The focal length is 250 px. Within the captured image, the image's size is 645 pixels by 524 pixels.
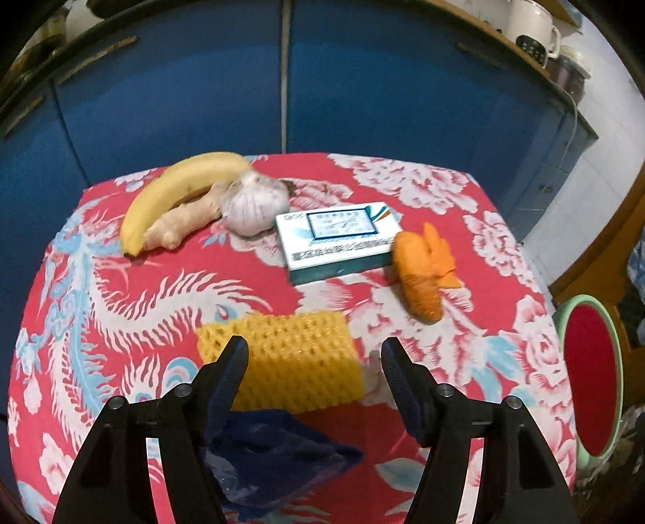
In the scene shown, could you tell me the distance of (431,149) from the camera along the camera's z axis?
0.450m

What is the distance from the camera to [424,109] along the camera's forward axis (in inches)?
14.31

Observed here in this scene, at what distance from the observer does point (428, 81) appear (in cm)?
31.2

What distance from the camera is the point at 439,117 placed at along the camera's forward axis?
38.2 centimetres

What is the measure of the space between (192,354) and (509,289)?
0.851ft

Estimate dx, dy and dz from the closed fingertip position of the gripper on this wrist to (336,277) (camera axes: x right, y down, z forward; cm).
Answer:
(1.3, -3.3, 4.2)

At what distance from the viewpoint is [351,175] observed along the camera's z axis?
24.9 cm

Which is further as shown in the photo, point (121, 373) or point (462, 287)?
point (462, 287)

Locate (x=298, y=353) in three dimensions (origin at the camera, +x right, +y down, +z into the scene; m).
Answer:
(-0.010, 0.041, 0.126)

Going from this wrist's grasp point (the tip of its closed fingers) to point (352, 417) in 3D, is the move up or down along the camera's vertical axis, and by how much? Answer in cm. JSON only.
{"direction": "down", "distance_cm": 4.4}

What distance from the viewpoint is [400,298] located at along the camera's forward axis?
166 millimetres

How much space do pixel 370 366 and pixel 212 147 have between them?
0.395m

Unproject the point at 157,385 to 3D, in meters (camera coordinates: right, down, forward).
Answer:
(-0.099, 0.068, 0.120)

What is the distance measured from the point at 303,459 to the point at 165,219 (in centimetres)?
18.5

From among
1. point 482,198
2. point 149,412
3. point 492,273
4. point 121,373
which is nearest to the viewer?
point 149,412

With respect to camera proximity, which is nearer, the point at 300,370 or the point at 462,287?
the point at 300,370

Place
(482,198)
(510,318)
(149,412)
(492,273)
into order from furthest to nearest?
(482,198)
(492,273)
(510,318)
(149,412)

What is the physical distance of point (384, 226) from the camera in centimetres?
17.7

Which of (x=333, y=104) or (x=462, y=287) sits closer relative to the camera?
(x=462, y=287)

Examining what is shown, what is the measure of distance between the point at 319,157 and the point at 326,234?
5.78 inches

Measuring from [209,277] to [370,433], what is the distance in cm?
14.6

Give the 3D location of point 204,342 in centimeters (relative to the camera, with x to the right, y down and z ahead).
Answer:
(-6.4, 3.8, 12.8)

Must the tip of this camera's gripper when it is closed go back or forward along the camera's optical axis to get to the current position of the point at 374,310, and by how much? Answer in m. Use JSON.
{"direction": "forward", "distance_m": 0.030}

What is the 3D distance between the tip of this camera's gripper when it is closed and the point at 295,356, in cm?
1.5

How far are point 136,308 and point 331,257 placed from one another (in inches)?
5.79

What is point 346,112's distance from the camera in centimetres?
35.5

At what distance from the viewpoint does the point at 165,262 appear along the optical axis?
0.172m
